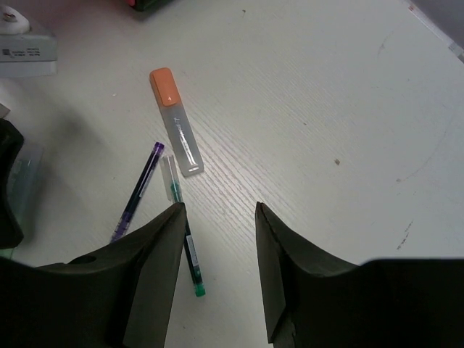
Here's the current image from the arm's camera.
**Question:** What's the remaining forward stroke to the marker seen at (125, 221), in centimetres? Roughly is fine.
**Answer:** 6 cm

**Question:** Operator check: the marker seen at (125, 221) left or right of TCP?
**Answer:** Left

